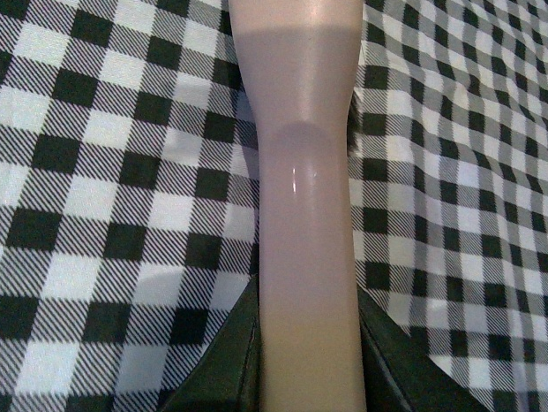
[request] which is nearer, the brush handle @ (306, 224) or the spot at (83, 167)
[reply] The brush handle @ (306, 224).
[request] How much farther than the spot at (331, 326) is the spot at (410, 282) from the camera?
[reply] Roughly 6cm.
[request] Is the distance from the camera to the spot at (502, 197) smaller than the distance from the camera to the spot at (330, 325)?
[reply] No.
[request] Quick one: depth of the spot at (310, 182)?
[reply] Roughly 9cm.
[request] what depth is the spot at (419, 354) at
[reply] Roughly 7cm.
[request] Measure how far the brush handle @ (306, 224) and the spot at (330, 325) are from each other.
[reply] Roughly 2cm.
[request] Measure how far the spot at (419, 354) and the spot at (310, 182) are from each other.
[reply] Roughly 4cm.
